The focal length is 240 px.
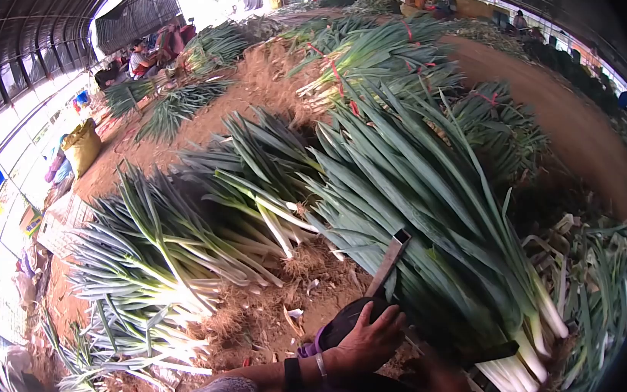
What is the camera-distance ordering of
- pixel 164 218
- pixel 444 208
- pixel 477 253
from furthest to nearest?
1. pixel 164 218
2. pixel 444 208
3. pixel 477 253

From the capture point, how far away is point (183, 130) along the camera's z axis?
1.779 m

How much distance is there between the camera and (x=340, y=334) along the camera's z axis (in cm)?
36.9

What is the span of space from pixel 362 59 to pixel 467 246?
1.188 metres

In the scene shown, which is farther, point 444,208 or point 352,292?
point 352,292

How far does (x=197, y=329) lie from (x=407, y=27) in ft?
5.866

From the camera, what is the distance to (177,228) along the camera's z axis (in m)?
0.763

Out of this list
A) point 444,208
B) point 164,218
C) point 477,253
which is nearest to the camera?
point 477,253

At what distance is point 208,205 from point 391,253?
2.531 ft

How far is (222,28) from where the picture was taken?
8.699 feet

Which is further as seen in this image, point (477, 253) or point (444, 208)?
point (444, 208)

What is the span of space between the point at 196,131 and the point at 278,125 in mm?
883

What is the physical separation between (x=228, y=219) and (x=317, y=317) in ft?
1.708

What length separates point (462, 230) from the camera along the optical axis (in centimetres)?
36.1

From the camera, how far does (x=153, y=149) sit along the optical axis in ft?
5.643

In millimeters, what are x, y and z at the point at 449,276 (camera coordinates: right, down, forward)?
(238, 140, 344)

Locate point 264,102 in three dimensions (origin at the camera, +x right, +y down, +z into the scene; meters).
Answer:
(-0.397, -0.767, 1.805)

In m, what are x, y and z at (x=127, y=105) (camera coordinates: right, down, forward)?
(-2.573, -1.263, 2.338)

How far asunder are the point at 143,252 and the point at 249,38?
3784mm

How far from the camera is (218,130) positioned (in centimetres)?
168.2

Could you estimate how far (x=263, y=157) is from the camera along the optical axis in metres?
0.998

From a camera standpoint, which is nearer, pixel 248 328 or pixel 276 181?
pixel 248 328

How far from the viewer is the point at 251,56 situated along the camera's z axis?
83.33 inches
